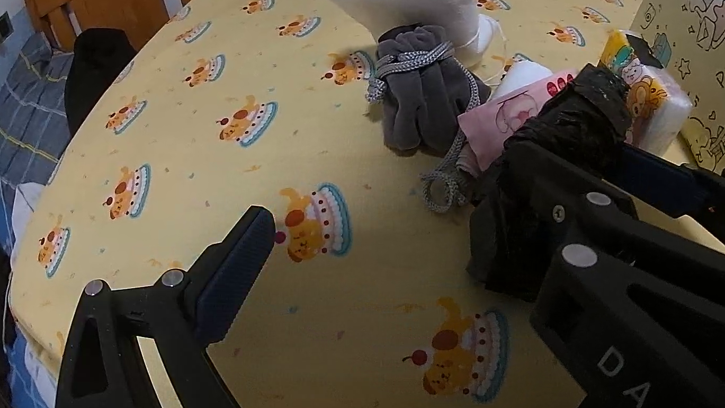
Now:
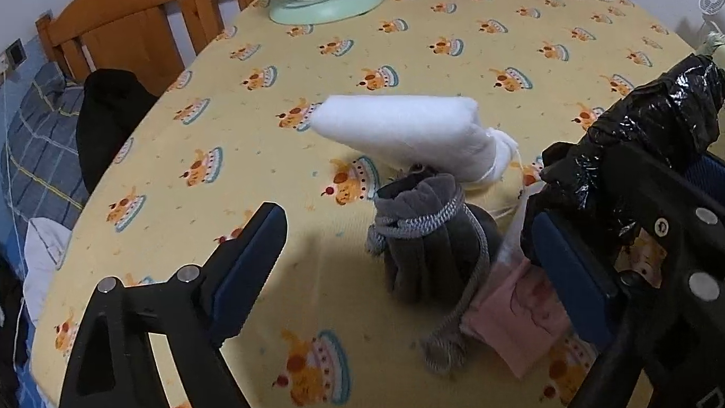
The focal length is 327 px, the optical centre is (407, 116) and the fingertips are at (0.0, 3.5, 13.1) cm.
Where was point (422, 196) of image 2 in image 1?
[419, 35]
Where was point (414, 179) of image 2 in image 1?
[411, 27]
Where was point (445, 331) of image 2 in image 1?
[443, 171]
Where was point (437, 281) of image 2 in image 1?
[434, 120]
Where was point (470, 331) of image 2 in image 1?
[467, 165]
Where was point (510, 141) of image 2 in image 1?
[493, 22]
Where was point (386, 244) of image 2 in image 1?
[386, 85]
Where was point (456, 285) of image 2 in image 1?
[451, 122]
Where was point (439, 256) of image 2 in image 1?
[435, 95]
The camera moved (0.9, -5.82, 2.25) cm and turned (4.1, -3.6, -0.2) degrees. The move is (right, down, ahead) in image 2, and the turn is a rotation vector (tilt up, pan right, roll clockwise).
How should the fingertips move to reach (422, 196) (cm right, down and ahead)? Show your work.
In image 1: (419, 35)
Lens distortion: small
Without the rotation = (419, 35) rotated by (-4.1, 3.6, 0.2) degrees = (440, 59)
Parallax in y = 59 - 196 = -137 px
Pixels from centre = 59 - 116 = -57 px
Depth = (focal length × move down - pixels from centre × move ahead) / parallax = (327 × (-5.82) - (-57) × 2.25) / (-137) = (-1903.14 - (-128.25)) / (-137) = -1774.89 / (-137) = 13.0 cm
Right of the camera = (x - centre x) × depth / focal length = (422 - 407) × 13.0 / 327 = 0.6 cm
Down from the camera = (y - centre y) × depth / focal length = (196 - 116) × 13.0 / 327 = 3.2 cm
From the fingertips = (right, down, depth) - fingertips = (0.6, 3.2, 13.0) - (0.0, 3.5, 13.1) = (0.6, -0.3, -0.1) cm
Would the fingertips close on that exact spot? yes
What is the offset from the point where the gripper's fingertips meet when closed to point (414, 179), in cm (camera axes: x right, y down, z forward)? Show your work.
In image 1: (411, 27)
Lens distortion: small
Without the rotation = (411, 27) rotated by (-4.1, 3.6, 0.2) degrees = (432, 52)
Parallax in y = 52 - 179 = -127 px
Pixels from centre = 52 - 116 = -64 px
Depth = (focal length × move down - pixels from centre × move ahead) / parallax = (327 × (-5.82) - (-64) × 2.25) / (-127) = (-1903.14 - (-144)) / (-127) = -1759.14 / (-127) = 13.9 cm
Right of the camera = (x - centre x) × depth / focal length = (414 - 407) × 13.9 / 327 = 0.3 cm
Down from the camera = (y - centre y) × depth / focal length = (179 - 116) × 13.9 / 327 = 2.7 cm
From the fingertips = (right, down, depth) - fingertips = (0.3, 2.7, 13.9) - (0.0, 3.5, 13.1) = (0.3, -0.8, 0.8) cm
Would the fingertips close on that exact spot? maybe
